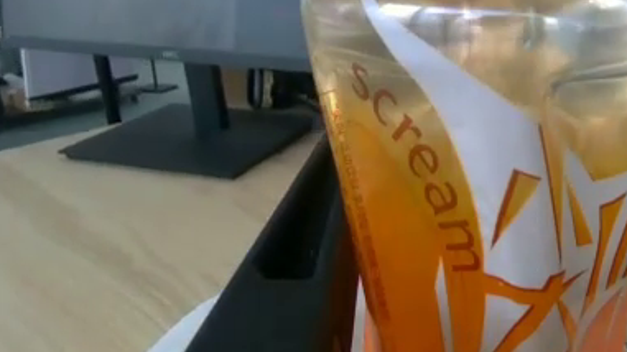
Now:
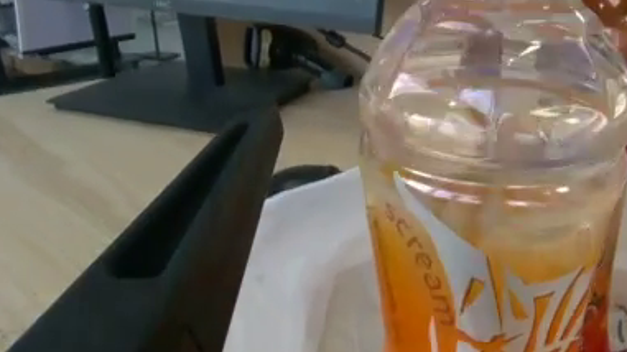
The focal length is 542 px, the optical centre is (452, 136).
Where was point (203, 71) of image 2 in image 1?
[208, 115]
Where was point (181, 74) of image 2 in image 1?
[188, 119]
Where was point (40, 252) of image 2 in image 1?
[64, 307]
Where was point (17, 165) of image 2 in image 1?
[34, 218]
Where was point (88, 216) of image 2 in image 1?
[106, 268]
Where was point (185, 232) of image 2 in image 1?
on the gripper
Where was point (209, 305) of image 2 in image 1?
on the gripper
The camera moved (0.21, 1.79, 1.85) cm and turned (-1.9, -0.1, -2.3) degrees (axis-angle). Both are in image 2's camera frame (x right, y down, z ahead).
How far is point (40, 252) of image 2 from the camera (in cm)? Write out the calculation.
Match in image 1: (64, 307)
Lens distortion: small
Corrected for the turn = (64, 307) rotated by (1.9, 0.1, 2.3) degrees = (63, 272)
Parallax in x = 63 − 40 = 23 px
Pixels from centre = 63 − 452 = -389 px
Depth = (focal length × move right − pixels from centre × move ahead) ÷ parallax = (542 × 0.21 − (-389) × 1.85) ÷ 23 = (113.82 − (-719.65)) ÷ 23 = 833.47 ÷ 23 = 36.2 cm
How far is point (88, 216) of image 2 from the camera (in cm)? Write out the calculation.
Match in image 1: (106, 268)
Lens distortion: small
Corrected for the turn = (106, 268) rotated by (1.9, 0.1, 2.3) degrees = (105, 235)
Parallax in y = 235 − 216 = 19 px
Pixels from centre = 235 − 136 = 99 px
Depth = (focal length × move down − pixels from centre × move ahead) ÷ parallax = (542 × 1.79 − 99 × 1.85) ÷ 19 = (970.18 − 183.15) ÷ 19 = 787.03 ÷ 19 = 41.4 cm
